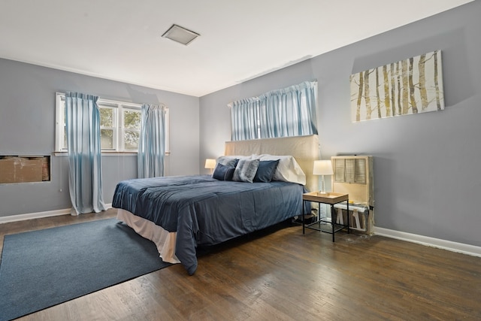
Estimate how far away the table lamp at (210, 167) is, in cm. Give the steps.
Opposite edges: (210, 158), (210, 174)
Real size ~ 34.6 cm
Size in pixels = 174 - 158 = 16 px
Focal length ~ 240 px
Distance = focal length * real size / size in pixels = 240 * 34.6 / 16 = 519.0 cm
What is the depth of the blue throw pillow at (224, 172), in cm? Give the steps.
Opposite edges: (214, 170), (232, 175)
Real size ~ 31.1 cm
Size in pixels = sqrt((232 - 214)**2 + (175 - 170)**2) = 19 px
Distance = focal length * real size / size in pixels = 240 * 31.1 / 19 = 392.8 cm
